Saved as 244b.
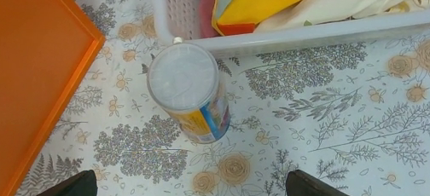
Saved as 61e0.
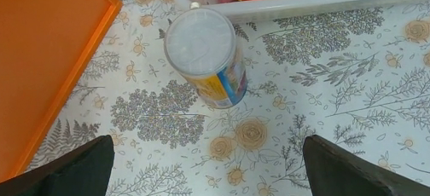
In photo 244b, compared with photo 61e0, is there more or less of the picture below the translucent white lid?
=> less
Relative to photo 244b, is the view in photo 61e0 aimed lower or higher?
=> lower
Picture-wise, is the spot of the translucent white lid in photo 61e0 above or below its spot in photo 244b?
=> above
